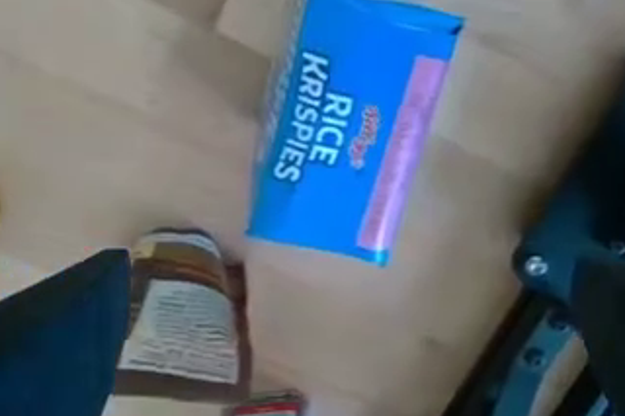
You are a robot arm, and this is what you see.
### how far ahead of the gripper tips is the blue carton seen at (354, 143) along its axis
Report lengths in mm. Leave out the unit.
59

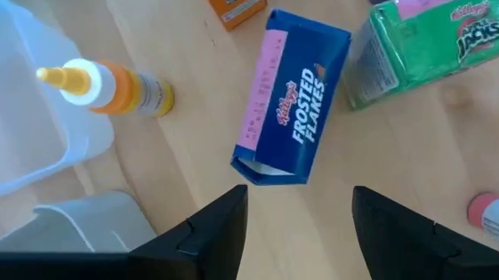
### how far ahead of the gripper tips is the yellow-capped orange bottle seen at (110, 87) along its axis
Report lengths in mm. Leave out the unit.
77

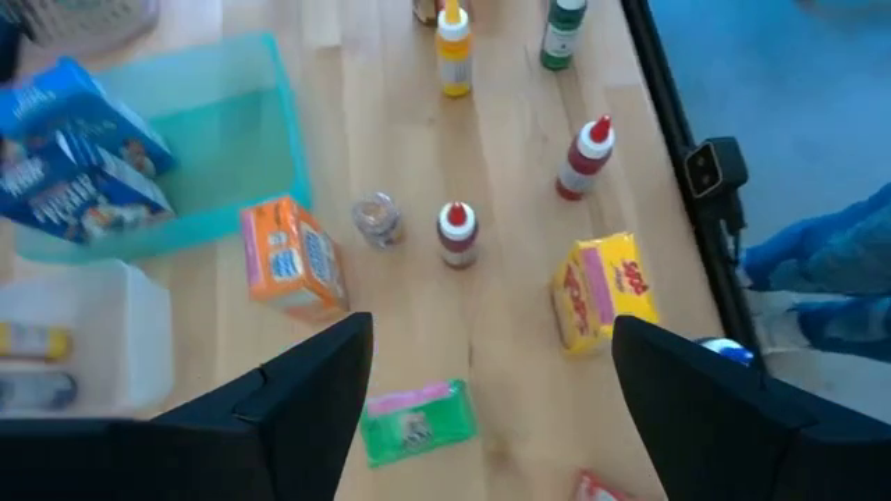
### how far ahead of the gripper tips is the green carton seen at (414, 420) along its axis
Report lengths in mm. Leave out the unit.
132

